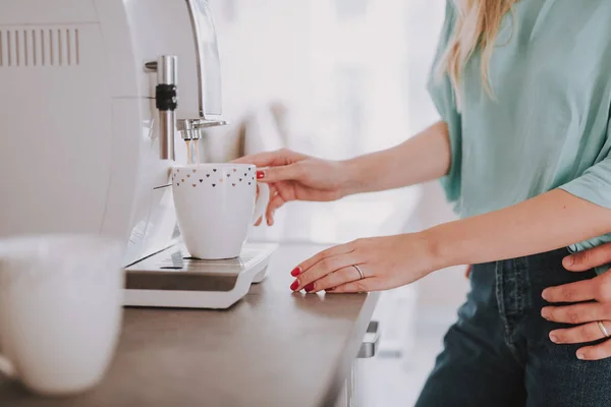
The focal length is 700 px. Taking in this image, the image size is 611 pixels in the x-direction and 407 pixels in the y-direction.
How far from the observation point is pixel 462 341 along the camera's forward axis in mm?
1162

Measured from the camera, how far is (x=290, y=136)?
2.76m

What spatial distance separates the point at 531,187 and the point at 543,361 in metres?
0.25

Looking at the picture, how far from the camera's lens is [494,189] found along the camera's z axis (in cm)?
111

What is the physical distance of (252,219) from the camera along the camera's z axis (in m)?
0.96

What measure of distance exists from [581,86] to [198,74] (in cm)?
51

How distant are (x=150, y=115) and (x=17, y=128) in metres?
0.16

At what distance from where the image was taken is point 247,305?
2.66 feet

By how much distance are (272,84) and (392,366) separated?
1190mm

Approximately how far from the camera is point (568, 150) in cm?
96

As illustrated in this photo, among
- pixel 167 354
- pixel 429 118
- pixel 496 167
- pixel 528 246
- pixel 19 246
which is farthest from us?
pixel 429 118

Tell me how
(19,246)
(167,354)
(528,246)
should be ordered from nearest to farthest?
(19,246)
(167,354)
(528,246)

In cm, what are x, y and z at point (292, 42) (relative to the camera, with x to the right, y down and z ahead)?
(-5, -62, 270)

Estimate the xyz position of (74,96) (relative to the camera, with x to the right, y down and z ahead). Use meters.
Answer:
(-0.28, -0.13, 0.84)

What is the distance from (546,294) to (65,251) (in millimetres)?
681

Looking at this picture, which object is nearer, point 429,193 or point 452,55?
point 452,55

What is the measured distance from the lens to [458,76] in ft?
3.81

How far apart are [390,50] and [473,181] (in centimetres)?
162

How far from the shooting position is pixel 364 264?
85 centimetres

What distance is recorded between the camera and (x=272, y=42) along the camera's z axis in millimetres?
2697

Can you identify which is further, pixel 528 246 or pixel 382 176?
pixel 382 176

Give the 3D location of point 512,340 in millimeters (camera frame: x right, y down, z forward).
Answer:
(306, 202, 1033)

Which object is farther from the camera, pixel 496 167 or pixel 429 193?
pixel 429 193
